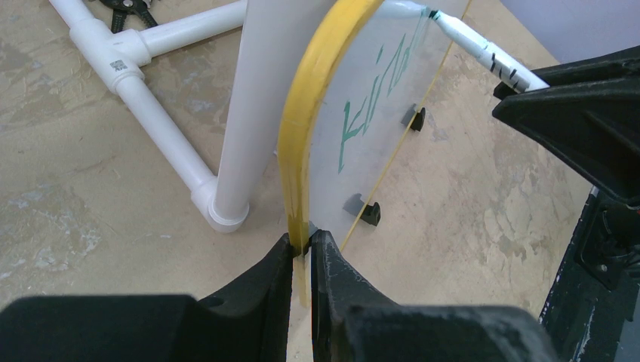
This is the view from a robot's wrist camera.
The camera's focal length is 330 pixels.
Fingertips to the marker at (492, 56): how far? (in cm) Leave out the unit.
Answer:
12.0
